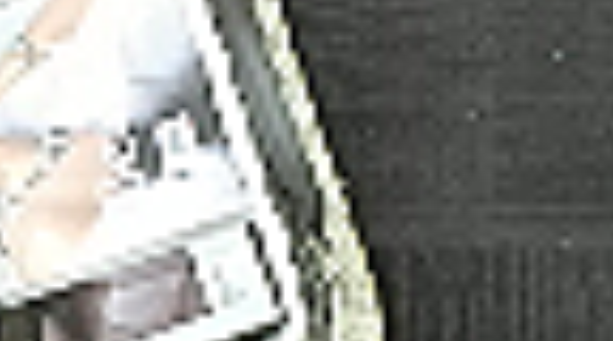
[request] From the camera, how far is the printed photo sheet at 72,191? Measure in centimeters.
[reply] It's about 39.9 centimetres away.
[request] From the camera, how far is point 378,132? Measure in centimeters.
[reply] It's about 51.2 centimetres away.
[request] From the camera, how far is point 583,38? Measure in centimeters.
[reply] It's about 49.7 centimetres away.
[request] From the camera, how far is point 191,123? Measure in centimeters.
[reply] It's about 39.2 centimetres away.
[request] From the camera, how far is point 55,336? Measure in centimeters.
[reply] It's about 43.3 centimetres away.
